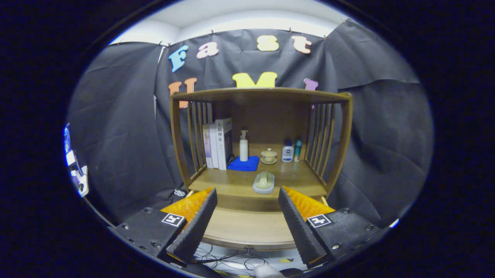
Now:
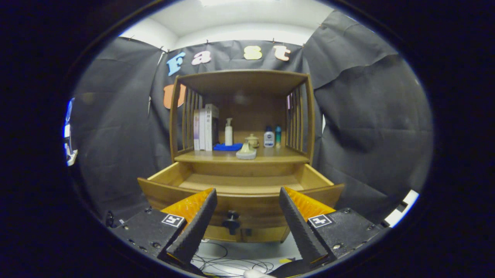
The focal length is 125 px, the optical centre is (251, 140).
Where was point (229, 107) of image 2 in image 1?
[243, 115]
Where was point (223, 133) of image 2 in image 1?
[237, 147]
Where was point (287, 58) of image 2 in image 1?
[308, 50]
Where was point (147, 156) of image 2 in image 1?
[159, 160]
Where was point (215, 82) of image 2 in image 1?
[224, 95]
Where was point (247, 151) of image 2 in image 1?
[264, 184]
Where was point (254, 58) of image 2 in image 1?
[269, 49]
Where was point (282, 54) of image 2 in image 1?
[303, 46]
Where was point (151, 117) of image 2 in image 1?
[158, 119]
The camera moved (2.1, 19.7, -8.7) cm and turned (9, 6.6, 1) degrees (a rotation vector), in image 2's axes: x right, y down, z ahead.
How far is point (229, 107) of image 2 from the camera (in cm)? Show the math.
Same point in image 1: (243, 115)
Lens distortion: too large to triangulate
Depth by eye ≈ 75.7 cm
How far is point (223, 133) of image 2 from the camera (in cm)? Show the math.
Same point in image 1: (237, 147)
Lens distortion: small
Corrected for the turn = (237, 147) rotated by (-9, -6.6, -1) degrees = (222, 168)
Parallax in y = 168 - 133 = 35 px
Pixels from centre = 168 - 140 = 28 px
Depth = (focal length * move down - pixels from centre * move ahead) / parallax = (125 * 19.7 - 28 * (-8.7)) / 35 = (2462.5 - (-243.6)) / 35 = 2706.1 / 35 = 77.3 cm
